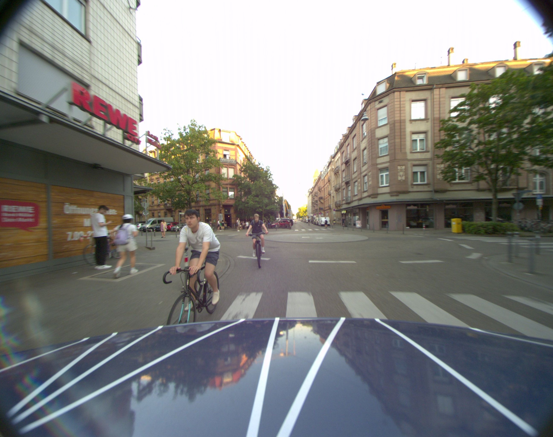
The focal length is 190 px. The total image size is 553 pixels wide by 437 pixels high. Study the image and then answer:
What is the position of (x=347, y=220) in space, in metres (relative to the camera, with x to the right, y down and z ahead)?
(12.56, -0.06, 34.89)

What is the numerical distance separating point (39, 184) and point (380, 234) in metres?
21.2

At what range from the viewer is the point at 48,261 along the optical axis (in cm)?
544

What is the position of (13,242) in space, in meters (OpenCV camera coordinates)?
(-6.51, 0.54, 4.79)

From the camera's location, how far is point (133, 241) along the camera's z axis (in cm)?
519

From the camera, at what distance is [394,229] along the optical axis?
839 inches

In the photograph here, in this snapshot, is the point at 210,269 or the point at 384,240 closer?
the point at 210,269

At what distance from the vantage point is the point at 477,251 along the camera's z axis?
924 cm

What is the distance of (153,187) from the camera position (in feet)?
96.9

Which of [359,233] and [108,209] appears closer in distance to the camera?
[108,209]

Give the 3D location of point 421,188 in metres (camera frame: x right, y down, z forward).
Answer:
(15.52, -3.46, 20.95)

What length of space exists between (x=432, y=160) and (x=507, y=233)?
31.0 ft

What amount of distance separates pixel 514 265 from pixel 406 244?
4991 mm

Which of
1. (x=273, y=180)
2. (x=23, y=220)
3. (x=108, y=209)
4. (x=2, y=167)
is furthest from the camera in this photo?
(x=273, y=180)

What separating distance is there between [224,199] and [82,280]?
1004 inches

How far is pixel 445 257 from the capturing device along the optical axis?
25.8 ft

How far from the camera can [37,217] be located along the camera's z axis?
5.26 m

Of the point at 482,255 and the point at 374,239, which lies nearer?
the point at 482,255

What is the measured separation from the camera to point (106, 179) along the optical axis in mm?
7216

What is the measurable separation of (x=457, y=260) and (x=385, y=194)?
53.3 ft

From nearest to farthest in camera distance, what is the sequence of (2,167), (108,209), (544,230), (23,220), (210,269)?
(210,269) → (2,167) → (23,220) → (108,209) → (544,230)

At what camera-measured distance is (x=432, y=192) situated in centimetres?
2080

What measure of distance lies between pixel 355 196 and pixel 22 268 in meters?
31.5
